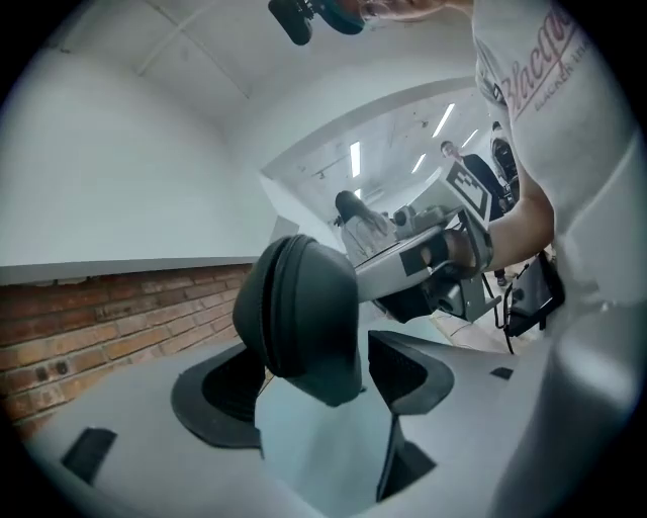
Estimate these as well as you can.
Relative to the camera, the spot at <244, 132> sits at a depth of 46.2 in.
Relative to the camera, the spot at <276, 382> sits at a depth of 24.1 in.
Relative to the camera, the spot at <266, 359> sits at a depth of 3.0 in.
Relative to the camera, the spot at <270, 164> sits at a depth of 45.5 in.
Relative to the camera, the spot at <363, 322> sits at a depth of 34.4 in.
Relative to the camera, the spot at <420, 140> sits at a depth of 113.6 in.
